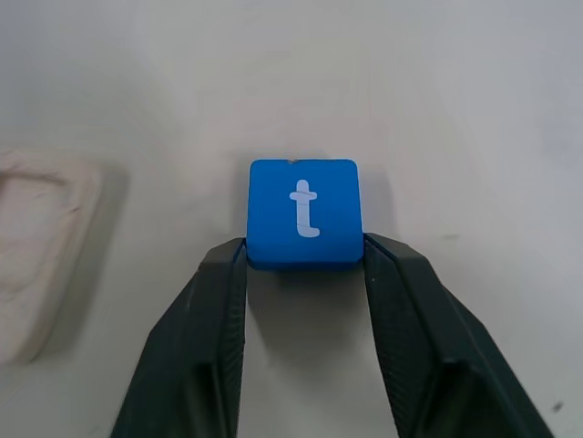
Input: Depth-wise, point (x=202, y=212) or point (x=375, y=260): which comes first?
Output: point (x=375, y=260)
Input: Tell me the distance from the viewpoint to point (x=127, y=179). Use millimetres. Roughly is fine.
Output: 114mm
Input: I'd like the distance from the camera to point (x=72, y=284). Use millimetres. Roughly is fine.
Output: 100mm
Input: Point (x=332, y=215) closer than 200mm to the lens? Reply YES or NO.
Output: YES
